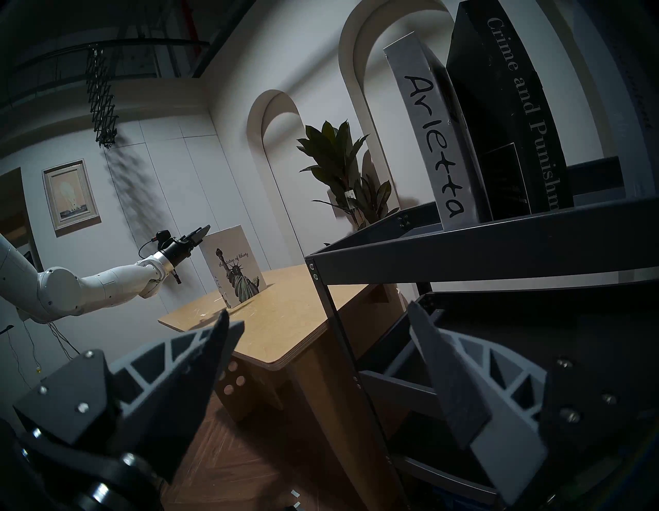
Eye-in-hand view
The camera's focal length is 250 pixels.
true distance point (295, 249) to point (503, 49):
264.1 cm
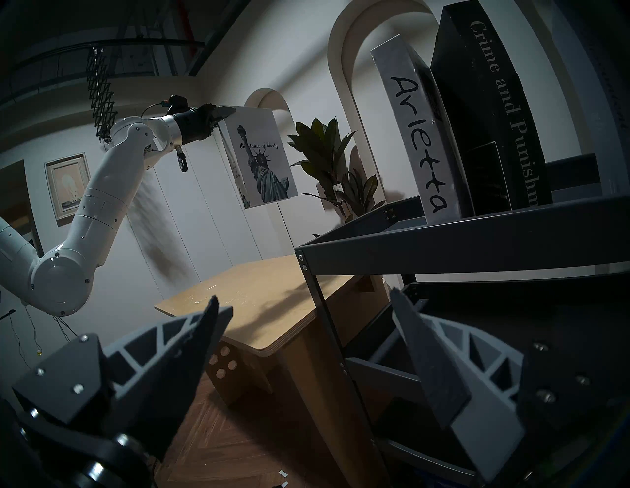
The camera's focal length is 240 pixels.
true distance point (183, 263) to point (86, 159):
136.1 cm
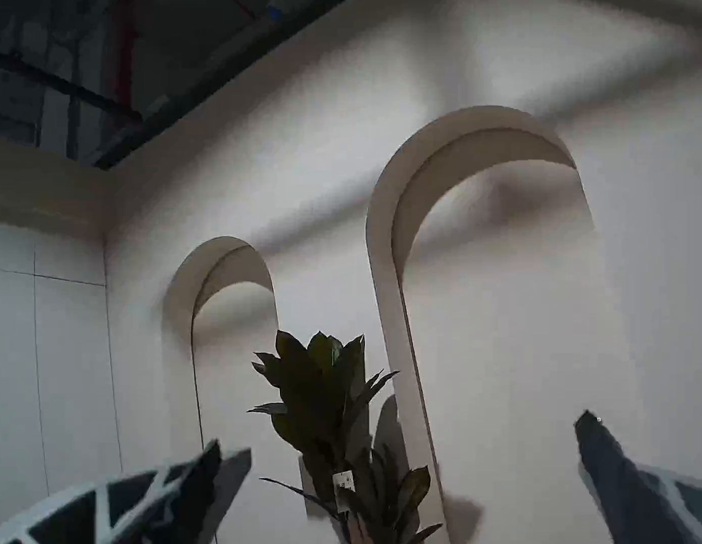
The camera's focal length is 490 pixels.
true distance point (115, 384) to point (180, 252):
82.8 cm
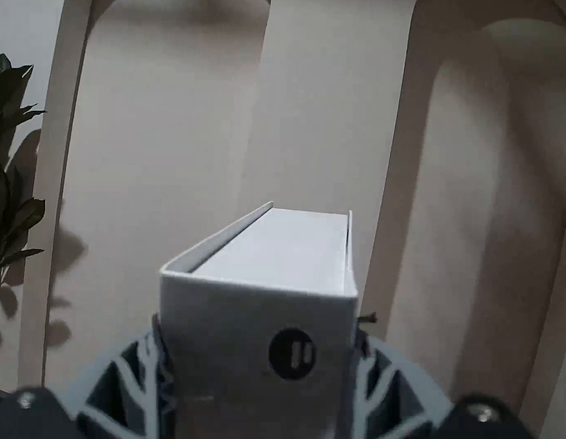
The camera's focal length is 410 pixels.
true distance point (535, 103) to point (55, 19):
190.1 cm
